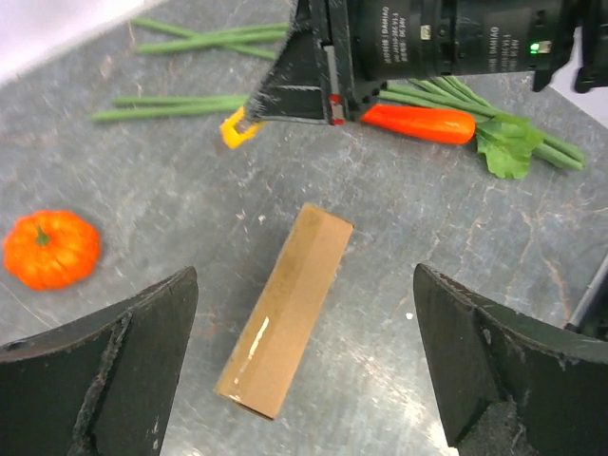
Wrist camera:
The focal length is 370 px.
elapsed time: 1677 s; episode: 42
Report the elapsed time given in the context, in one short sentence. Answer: The elapsed time is 1677 s.
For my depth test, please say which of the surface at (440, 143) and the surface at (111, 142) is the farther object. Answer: The surface at (440, 143).
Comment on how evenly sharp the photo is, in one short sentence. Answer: The photo is slightly soft overall, with some blur towards the left side.
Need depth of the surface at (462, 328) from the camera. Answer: 103 millimeters.
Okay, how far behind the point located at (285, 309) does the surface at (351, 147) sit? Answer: 184 millimeters.
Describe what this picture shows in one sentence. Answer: A robot arm and dark gripper fingers are seen over a grey surface holding a long brown block, a small orange pumpkin, a carrot and some green stalks.
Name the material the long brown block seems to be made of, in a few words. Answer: Cardboard or wood
